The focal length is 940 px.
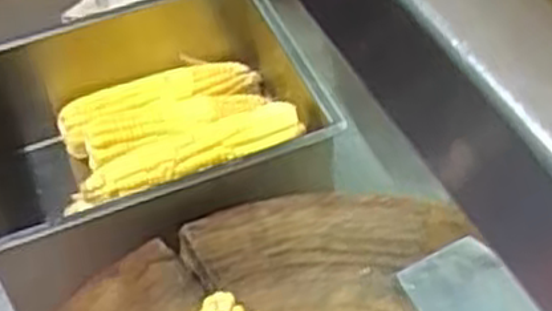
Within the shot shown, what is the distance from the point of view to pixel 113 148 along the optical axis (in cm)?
84.1

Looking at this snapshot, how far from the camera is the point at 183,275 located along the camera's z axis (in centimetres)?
68.9

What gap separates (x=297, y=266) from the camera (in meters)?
0.686

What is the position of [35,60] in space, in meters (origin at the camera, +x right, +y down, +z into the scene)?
(-0.218, -0.086, 0.862)

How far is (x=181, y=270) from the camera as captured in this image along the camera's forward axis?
2.269 feet

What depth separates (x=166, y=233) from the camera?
2.364 feet

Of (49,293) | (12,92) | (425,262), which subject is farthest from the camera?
(12,92)

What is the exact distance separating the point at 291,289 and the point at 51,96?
0.351m

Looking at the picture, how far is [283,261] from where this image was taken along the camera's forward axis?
0.688 metres

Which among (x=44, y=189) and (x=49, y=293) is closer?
(x=49, y=293)

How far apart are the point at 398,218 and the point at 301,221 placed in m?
0.073

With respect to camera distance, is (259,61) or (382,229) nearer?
(382,229)

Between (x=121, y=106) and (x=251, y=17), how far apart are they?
15.0 cm

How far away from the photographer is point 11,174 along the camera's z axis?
3.020 feet

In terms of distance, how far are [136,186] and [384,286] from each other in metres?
0.218

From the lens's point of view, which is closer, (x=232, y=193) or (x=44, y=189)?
(x=232, y=193)

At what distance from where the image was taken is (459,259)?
67.9 centimetres

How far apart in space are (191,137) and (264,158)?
98 mm

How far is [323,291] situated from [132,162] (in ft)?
0.647

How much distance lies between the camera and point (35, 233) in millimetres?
688

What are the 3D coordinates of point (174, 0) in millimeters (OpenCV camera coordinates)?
(-93, -141, 864)

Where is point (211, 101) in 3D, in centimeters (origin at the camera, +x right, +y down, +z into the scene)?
(-5.9, -5.0, 87.4)

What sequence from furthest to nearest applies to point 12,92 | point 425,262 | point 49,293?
point 12,92
point 49,293
point 425,262
